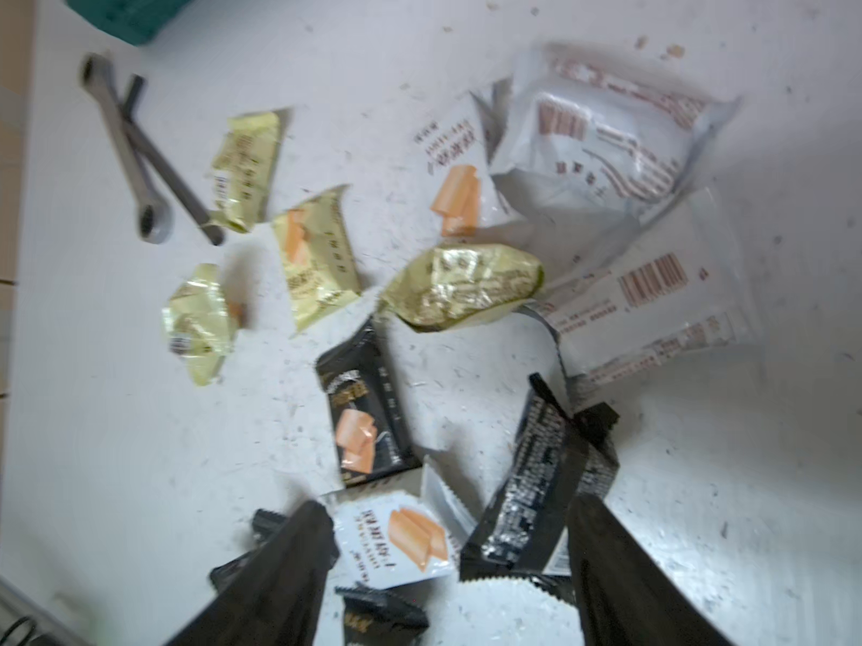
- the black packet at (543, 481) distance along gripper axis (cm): 3
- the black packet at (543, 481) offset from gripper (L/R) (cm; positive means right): 4
